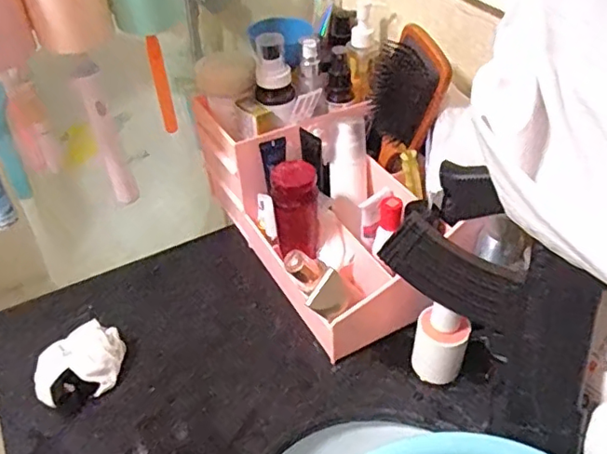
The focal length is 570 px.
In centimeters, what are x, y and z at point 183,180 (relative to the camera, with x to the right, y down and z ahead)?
(-37.8, -14.9, 179.2)

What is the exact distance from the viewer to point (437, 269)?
496 mm

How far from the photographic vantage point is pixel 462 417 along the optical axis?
0.565 meters

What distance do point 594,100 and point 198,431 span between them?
451 mm

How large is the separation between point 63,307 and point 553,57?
1.922ft

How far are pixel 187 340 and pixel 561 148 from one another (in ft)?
1.434

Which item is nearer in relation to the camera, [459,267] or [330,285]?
[459,267]

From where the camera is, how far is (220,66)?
124.9 cm

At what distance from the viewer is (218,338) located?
646 millimetres

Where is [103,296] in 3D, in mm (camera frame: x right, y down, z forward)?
(-245, 85, 695)

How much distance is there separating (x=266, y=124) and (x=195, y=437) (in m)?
0.356

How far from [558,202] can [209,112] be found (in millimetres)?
445

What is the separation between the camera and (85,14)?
523 millimetres

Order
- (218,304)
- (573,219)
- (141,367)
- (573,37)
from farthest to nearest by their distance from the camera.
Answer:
1. (218,304)
2. (141,367)
3. (573,219)
4. (573,37)

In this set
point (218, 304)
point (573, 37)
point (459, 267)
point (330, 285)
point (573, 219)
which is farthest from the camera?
point (218, 304)

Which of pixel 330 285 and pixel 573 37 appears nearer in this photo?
pixel 573 37

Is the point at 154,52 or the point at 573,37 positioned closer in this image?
the point at 573,37

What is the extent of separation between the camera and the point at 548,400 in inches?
19.18

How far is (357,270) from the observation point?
0.647 metres

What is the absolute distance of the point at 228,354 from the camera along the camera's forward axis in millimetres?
629

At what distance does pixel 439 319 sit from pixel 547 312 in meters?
0.118

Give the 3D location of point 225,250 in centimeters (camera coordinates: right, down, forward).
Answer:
(-10.2, 3.1, 74.4)

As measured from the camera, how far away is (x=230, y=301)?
681mm
